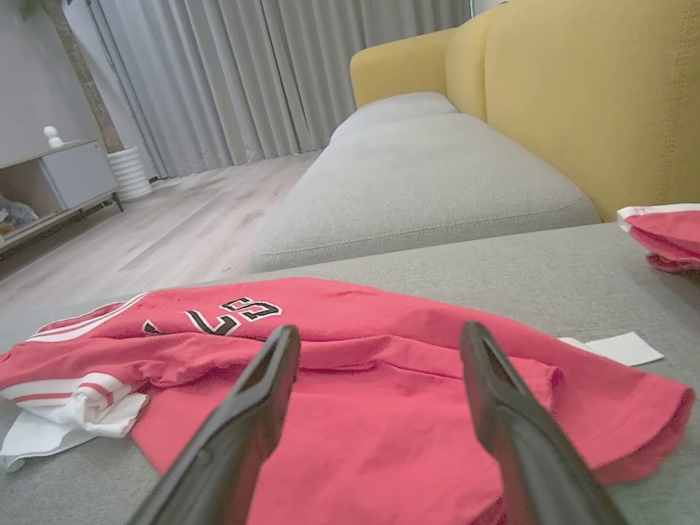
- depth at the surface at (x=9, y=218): 2.36 m
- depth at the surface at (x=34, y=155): 2.36 m
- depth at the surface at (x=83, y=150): 2.72 m
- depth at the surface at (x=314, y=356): 0.24 m
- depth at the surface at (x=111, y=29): 3.56 m
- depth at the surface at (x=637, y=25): 0.51 m
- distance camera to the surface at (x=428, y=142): 0.99 m
